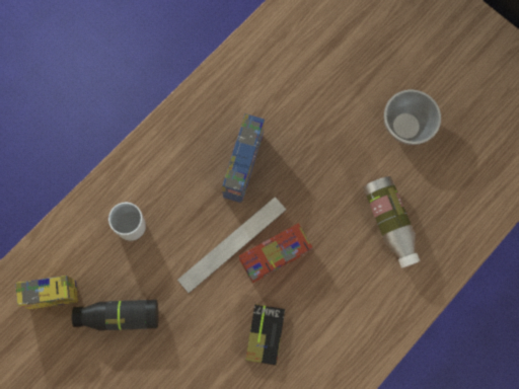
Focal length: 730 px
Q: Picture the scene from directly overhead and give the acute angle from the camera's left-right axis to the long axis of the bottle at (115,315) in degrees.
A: 2 degrees.
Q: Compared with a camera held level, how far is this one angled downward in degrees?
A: 76 degrees.
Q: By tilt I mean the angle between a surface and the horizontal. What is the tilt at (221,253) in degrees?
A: 0 degrees.
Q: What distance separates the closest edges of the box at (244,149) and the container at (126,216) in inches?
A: 5.0 inches.
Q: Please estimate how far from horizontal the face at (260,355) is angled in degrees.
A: 0 degrees.
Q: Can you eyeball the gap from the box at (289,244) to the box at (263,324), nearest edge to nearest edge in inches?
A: 1.3 inches.
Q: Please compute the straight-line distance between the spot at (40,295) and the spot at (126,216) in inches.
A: 7.1 inches.
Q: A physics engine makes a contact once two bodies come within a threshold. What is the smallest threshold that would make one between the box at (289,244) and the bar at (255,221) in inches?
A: 0.4 inches.
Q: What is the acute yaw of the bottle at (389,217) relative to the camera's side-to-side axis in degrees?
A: 70 degrees.
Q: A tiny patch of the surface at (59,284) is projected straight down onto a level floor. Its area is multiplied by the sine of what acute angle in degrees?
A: 90 degrees.
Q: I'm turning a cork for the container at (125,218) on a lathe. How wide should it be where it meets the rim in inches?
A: 1.8 inches.
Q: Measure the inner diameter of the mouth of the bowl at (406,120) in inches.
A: 3.3 inches.
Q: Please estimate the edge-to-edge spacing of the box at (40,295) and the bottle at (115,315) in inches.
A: 0.3 inches.
